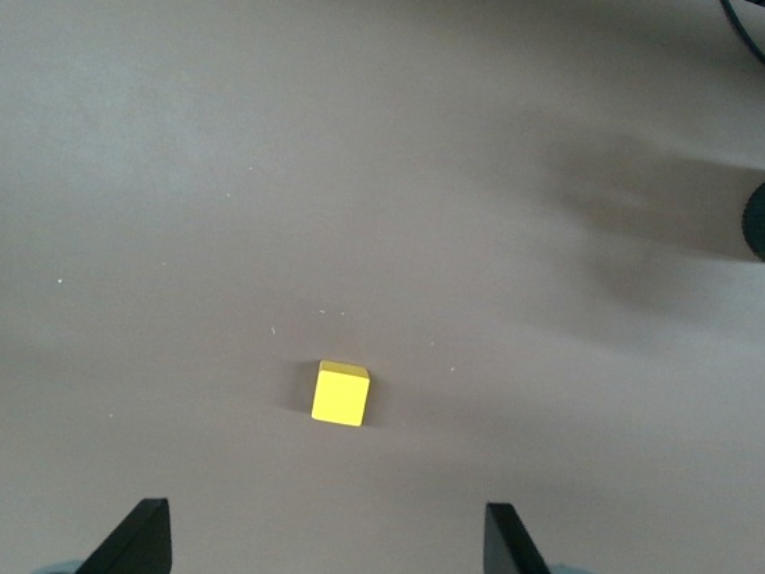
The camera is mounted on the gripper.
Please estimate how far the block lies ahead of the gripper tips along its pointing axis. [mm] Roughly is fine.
357 mm
